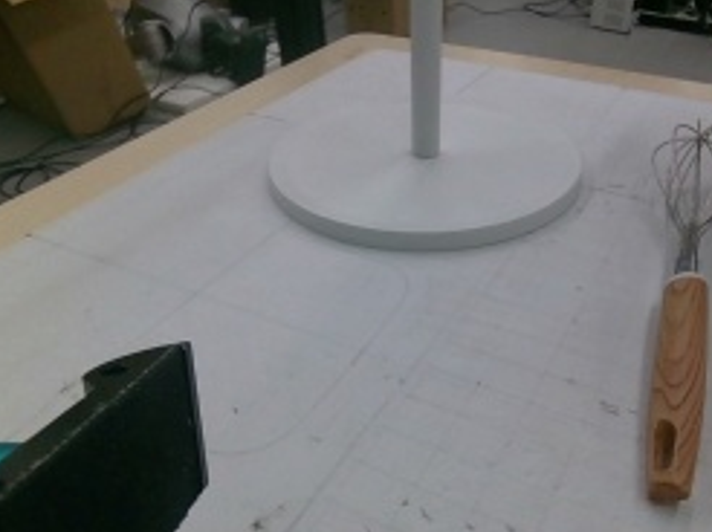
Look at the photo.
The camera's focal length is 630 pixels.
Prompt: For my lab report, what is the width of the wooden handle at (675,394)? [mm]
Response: 20 millimetres

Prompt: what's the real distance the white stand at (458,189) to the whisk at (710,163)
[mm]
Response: 193 millimetres

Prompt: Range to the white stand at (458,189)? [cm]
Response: 38.8 centimetres

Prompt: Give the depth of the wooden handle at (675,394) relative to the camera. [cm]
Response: 24.7 centimetres

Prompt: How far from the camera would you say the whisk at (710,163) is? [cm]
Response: 44.5 centimetres

